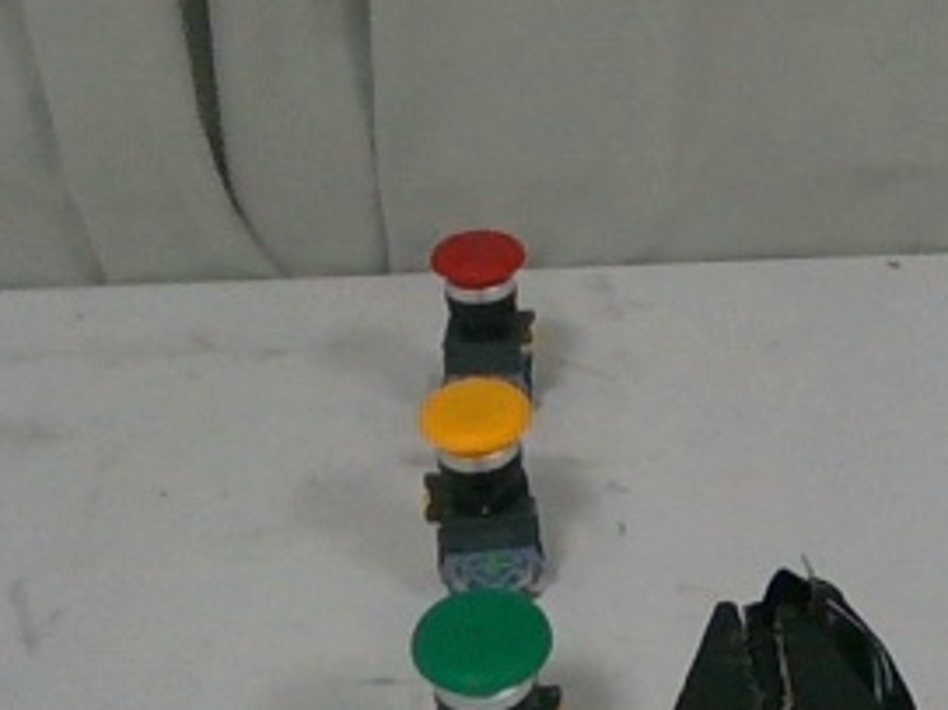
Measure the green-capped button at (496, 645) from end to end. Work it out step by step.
True size ≈ 3.7 cm
Edges: (414, 645), (550, 645)
Size in pixels = 550 − 414 = 136 px
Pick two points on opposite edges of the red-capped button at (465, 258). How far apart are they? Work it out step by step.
True size ≈ 3.6 cm
Edges: (432, 258), (522, 258)
Size in pixels = 522 − 432 = 90 px
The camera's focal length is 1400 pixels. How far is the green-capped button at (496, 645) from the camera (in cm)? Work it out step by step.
Distance from the camera = focal length × true size ÷ size in pixels = 1400 × 3.7 ÷ 136 = 38.1 cm
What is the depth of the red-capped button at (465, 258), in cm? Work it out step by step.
Distance from the camera = focal length × true size ÷ size in pixels = 1400 × 3.6 ÷ 90 = 56.0 cm
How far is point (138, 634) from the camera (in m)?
0.488
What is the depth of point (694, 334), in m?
0.636
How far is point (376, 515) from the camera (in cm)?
53.6
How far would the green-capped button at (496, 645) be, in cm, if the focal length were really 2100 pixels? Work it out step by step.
Distance from the camera = focal length × true size ÷ size in pixels = 2100 × 3.7 ÷ 136 = 57.1 cm
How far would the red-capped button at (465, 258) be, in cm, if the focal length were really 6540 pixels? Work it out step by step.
Distance from the camera = focal length × true size ÷ size in pixels = 6540 × 3.6 ÷ 90 = 261.6 cm
